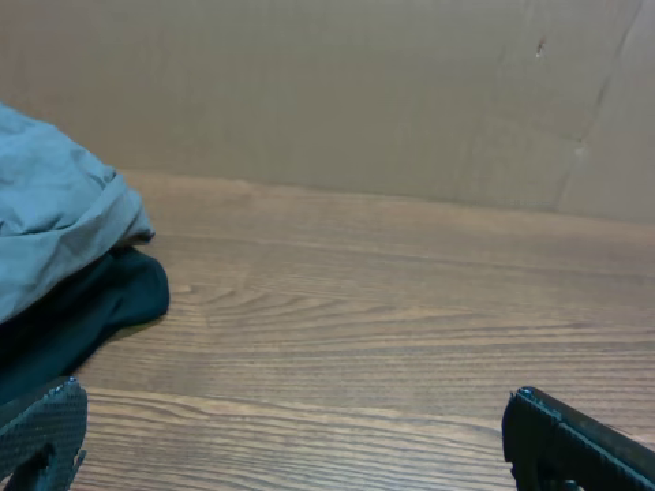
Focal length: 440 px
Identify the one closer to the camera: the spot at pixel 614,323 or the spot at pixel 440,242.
the spot at pixel 614,323

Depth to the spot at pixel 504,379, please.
around 13.7 in

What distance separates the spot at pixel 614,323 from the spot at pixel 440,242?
around 7.4 in

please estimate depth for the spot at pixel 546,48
around 21.7 in

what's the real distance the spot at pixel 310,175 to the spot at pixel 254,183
around 3.1 in

